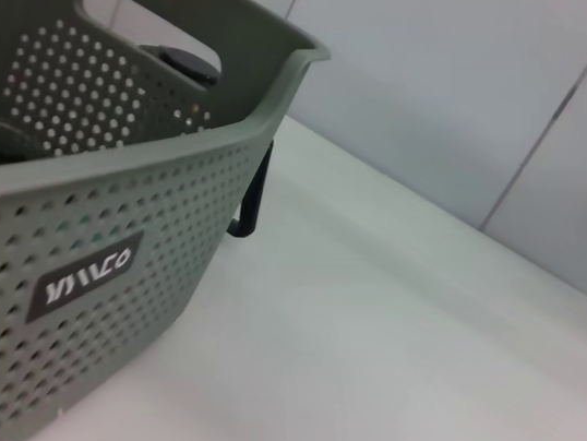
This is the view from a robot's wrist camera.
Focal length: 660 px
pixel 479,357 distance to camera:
22 in
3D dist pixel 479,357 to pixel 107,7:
23 in
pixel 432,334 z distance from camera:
22 in
